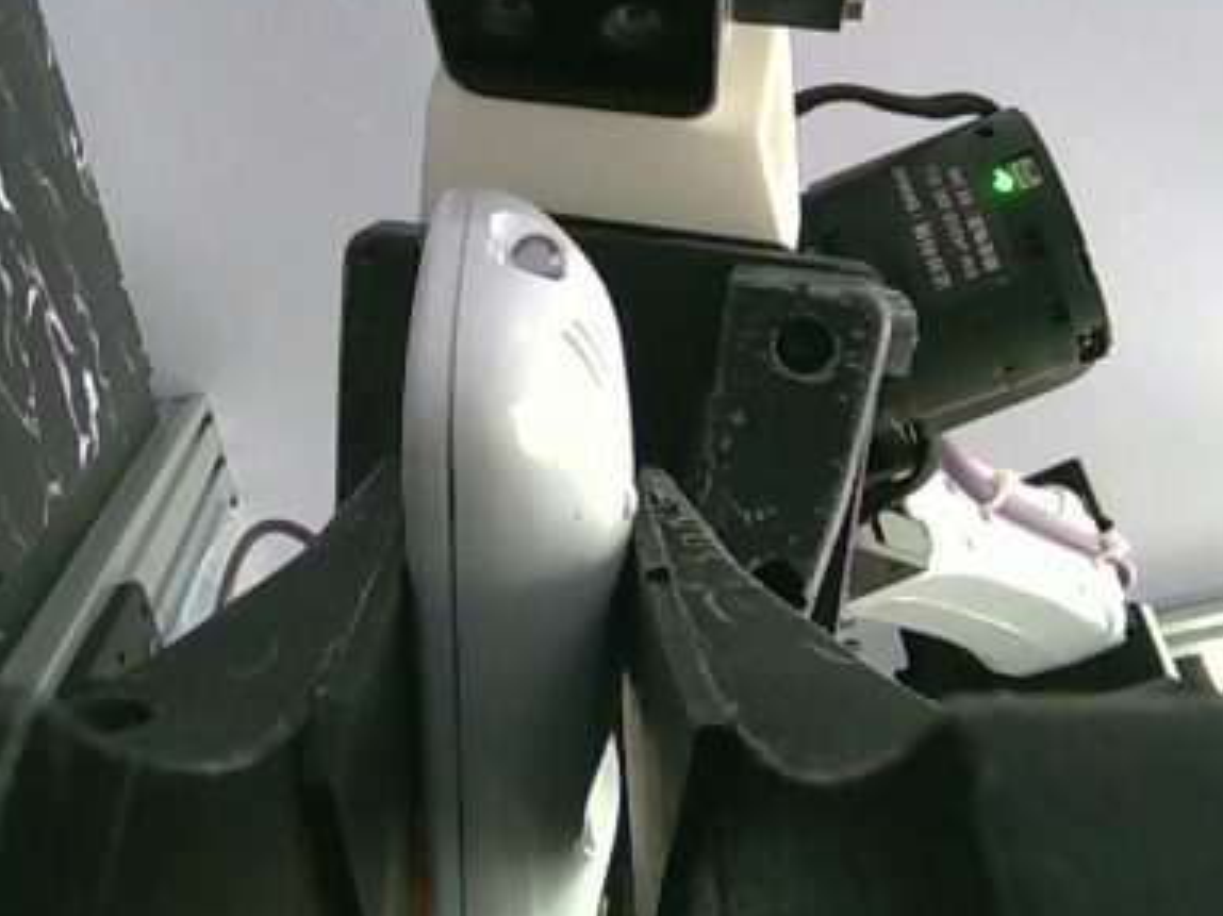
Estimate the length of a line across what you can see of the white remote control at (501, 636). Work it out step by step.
Physical span ≈ 1.7 cm
Opposite edges: (419, 636), (611, 636)
Apparent span = 611 - 419 = 192 px
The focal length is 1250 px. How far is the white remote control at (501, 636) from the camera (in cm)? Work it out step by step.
Depth = focal length · physical span / apparent span = 1250 · 1.7 / 192 = 11.1 cm
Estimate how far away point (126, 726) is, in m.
0.073
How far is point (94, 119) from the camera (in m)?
0.683
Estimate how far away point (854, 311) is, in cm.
16.6
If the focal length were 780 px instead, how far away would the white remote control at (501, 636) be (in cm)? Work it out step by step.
Depth = focal length · physical span / apparent span = 780 · 1.7 / 192 = 6.9 cm
